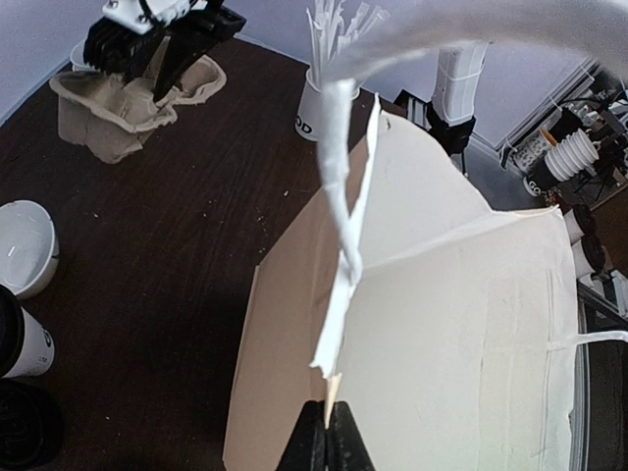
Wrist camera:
The distance from the camera to the point at (585, 391) exceeds that to the point at (182, 246) by 138 millimetres.
Of the point at (238, 183) and the point at (293, 456), the one with the larger depth is the point at (238, 183).
From the viewpoint of this photo, the point at (72, 328) is 297 millimetres away.
Checking the point at (481, 142) against the point at (311, 172), the farther from the camera turns out to be the point at (481, 142).
